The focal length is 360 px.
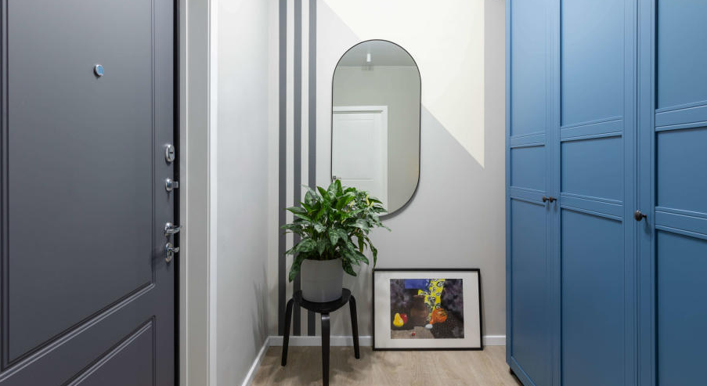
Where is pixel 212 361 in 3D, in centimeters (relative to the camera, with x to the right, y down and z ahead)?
(-56, 67, 143)

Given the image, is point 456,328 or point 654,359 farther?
point 456,328

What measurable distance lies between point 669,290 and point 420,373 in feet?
4.58

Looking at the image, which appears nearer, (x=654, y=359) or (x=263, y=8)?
(x=654, y=359)

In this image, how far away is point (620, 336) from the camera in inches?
46.5

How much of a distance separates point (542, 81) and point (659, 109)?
0.71 m

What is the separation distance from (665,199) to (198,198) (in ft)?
5.05

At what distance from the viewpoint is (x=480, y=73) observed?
239cm

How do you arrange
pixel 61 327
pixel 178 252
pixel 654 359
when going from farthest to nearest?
1. pixel 178 252
2. pixel 654 359
3. pixel 61 327

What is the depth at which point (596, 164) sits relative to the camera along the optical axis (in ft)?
4.29

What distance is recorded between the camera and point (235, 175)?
1.72m

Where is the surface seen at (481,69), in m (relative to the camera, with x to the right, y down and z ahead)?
(0.86, -0.82, 2.39)

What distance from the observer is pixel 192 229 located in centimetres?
139

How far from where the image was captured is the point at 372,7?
2371 millimetres

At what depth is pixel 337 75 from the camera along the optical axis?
238cm

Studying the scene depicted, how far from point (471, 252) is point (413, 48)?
4.66 ft

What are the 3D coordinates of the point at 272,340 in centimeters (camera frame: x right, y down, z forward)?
(-55, 100, 242)

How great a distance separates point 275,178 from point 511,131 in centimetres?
148

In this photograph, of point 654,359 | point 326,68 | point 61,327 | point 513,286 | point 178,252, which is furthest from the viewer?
point 326,68

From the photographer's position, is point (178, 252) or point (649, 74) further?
point (178, 252)

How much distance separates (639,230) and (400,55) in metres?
1.73

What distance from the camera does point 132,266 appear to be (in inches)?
42.2

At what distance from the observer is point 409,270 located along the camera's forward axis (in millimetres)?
2411
